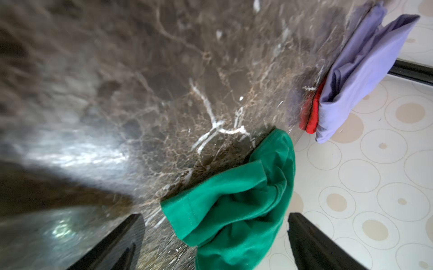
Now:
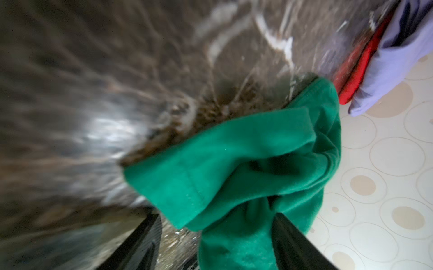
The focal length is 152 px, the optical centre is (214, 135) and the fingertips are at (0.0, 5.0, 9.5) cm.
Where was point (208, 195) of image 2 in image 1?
[200, 216]
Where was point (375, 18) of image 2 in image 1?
[310, 85]
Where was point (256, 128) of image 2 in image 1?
[227, 178]
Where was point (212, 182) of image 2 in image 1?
[203, 208]
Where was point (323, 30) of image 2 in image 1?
[264, 112]
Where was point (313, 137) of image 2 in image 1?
[264, 178]
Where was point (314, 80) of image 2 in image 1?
[271, 131]
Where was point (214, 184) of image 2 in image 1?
[203, 209]
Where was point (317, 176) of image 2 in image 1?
[269, 202]
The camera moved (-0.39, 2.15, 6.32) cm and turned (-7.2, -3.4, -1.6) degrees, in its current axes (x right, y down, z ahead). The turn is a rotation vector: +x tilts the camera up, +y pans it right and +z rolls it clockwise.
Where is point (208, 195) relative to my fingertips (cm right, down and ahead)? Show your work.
In image 1: (200, 216)
Lens distortion: small
Without the rotation = (200, 216) rotated by (7.2, 3.4, 1.6) degrees = (208, 192)
Disparity in y = 192 - 195 = -3 px, too small to triangulate
Estimated depth ≈ 8.4 cm
Right of the camera ≈ -0.4 cm
Down from the camera ≈ 3.1 cm
Offset = (right, down, depth) - fingertips = (-0.4, 3.1, 8.4) - (0.0, 5.0, 9.5) = (-0.4, -1.9, -1.1) cm
Between the fingers? no
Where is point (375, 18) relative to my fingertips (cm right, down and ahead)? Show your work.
In image 1: (310, 85)
Lens distortion: small
Without the rotation = (310, 85) rotated by (7.2, 3.4, 1.6) degrees = (330, 63)
Disparity in x = 330 - 375 = -45 px
Pixels from centre = 330 - 214 = 116 px
Depth = (focal length × move right - pixels from centre × move ahead) / disparity = (152 × (-0.39) - 116 × 6.32) / (-45) = (-59.28 - 733.12) / (-45) = -792.4 / (-45) = 17.6 cm
Right of the camera ≈ 18.7 cm
Down from the camera ≈ -12.8 cm
Offset = (right, down, depth) - fingertips = (18.7, -12.8, 17.6) - (0.0, 5.0, 9.5) = (18.7, -17.8, 8.1) cm
Between the fingers? no
